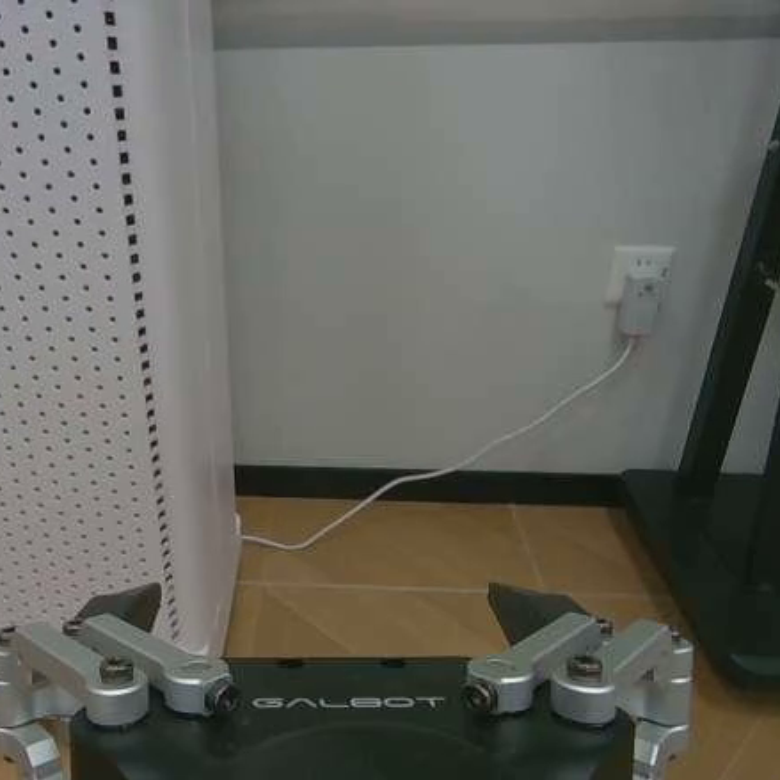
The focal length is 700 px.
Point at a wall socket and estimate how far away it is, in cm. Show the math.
Location: (633, 262)
Opposite edges: (610, 276), (670, 276)
Size in pixels = 670 - 610 = 60 px
Real size: about 8.3 cm
Distance = focal length * real size / size in pixels = 700 * 8.3 / 60 = 96.8 cm
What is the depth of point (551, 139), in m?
0.934
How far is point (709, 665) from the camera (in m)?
0.867
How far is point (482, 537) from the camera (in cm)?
111.1
